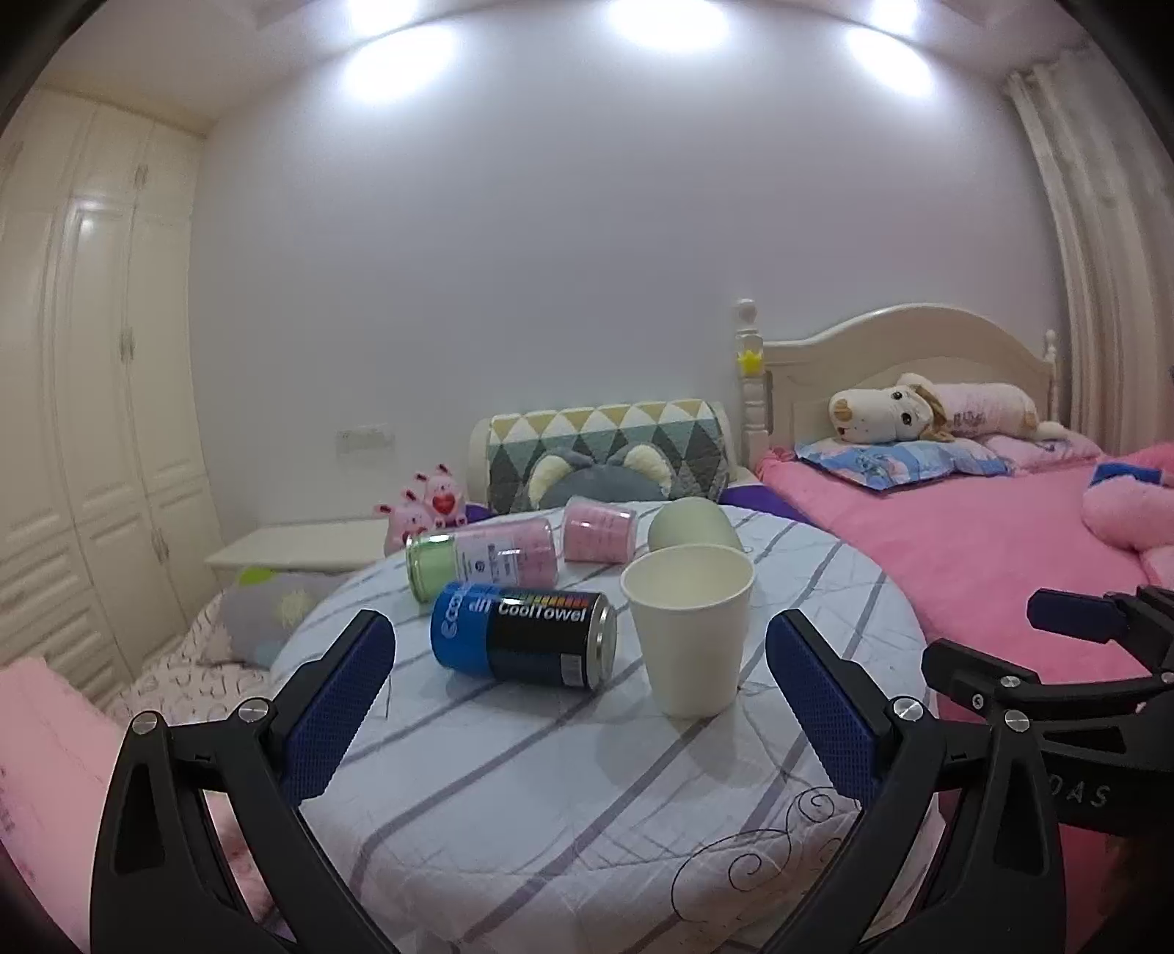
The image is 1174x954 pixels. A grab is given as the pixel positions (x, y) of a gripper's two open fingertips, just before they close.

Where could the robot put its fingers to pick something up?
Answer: [[608, 617], [767, 614]]

